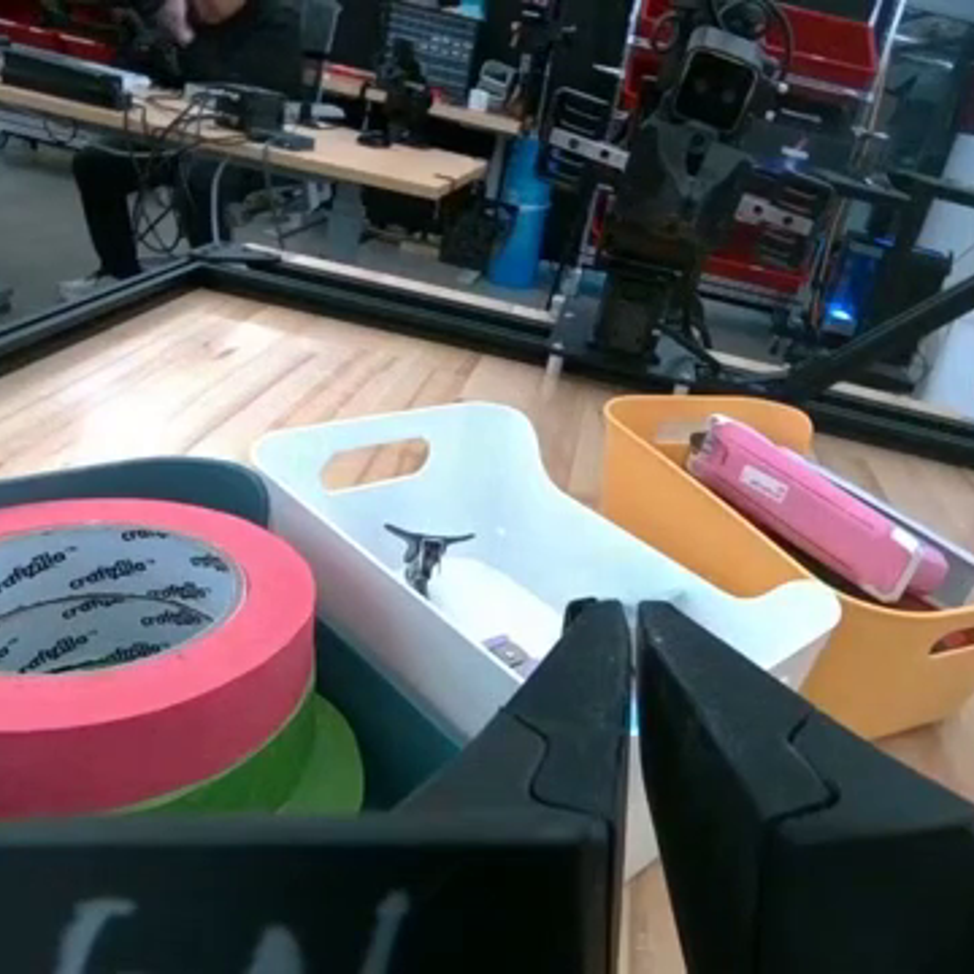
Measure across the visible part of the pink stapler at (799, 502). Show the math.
Real size ≈ 14.8 cm
Edge pixels: (695, 435), (934, 589)
Size in pixels = √((934 - 695)² + (589 - 435)²) = 284 px
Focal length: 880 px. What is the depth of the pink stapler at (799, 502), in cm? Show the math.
Depth = focal length × real size / size in pixels = 880 × 14.8 / 284 = 45.9 cm
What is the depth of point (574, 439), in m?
0.61
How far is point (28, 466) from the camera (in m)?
0.43
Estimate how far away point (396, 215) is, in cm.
335.7
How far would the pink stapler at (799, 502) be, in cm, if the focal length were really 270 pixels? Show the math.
Depth = focal length × real size / size in pixels = 270 × 14.8 / 284 = 14.1 cm
